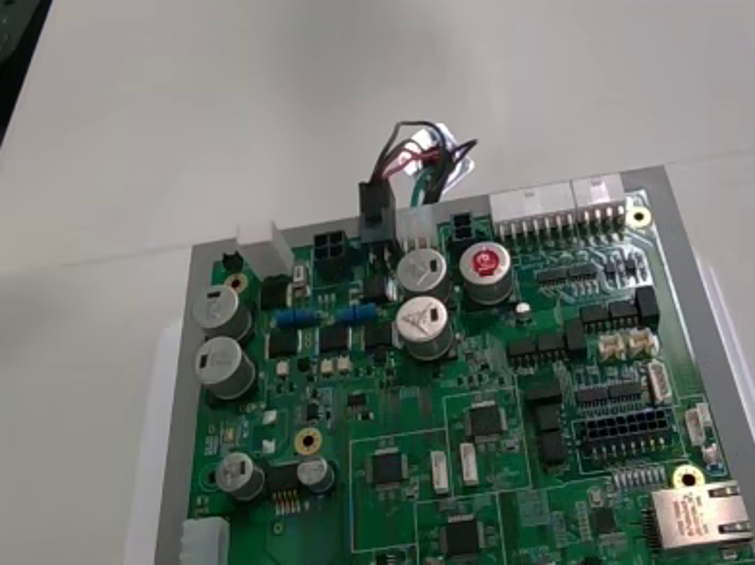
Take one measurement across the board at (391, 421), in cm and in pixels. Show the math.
Physical size ~ 17.2 cm
Edges: (193, 448), (701, 381)
Size in pixels = sqrt((701 - 193)**2 + (448 - 381)**2) = 512 px
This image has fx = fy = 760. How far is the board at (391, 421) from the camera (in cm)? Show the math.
Depth = focal length * physical size / size in pixels = 760 * 17.2 / 512 = 25.5 cm
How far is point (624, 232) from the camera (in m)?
0.282
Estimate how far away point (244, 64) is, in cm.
61.2
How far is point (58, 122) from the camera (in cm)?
61.0
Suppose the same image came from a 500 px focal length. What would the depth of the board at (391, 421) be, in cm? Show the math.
Depth = focal length * physical size / size in pixels = 500 * 17.2 / 512 = 16.8 cm
